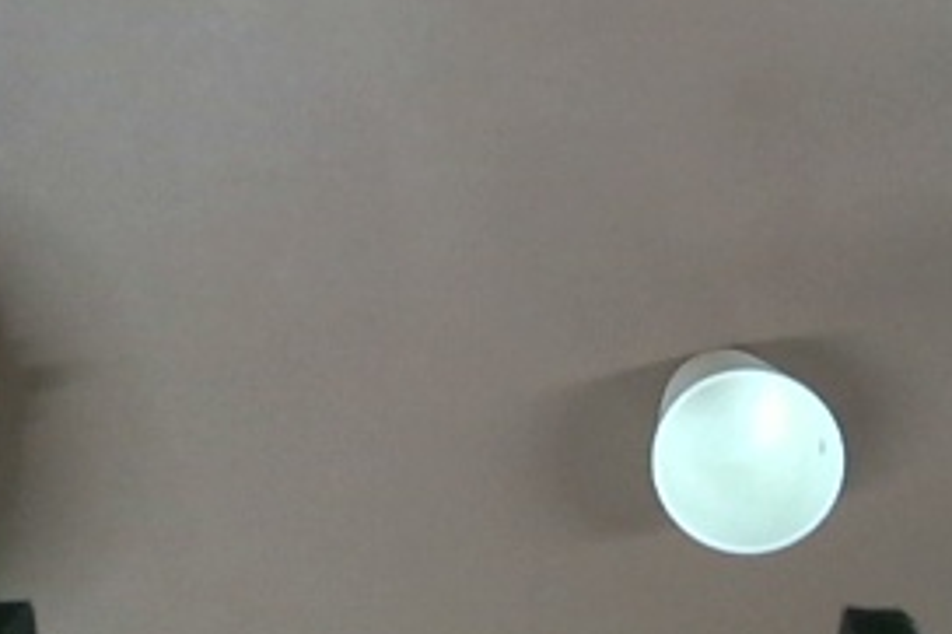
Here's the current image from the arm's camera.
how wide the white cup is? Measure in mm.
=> 75 mm
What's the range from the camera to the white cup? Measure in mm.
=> 546 mm
